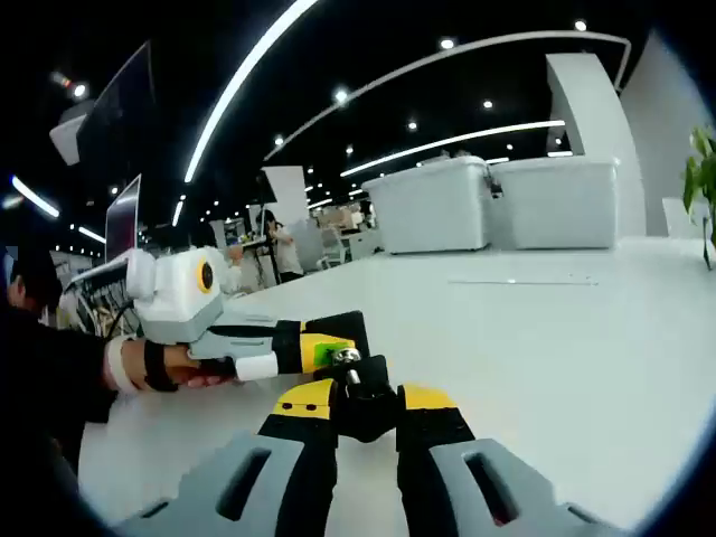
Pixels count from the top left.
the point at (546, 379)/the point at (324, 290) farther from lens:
The point at (324, 290).
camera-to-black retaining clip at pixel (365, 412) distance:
97 millimeters.
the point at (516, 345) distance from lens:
180 millimeters.
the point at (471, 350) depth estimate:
193 millimeters.
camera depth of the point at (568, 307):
212 millimeters.
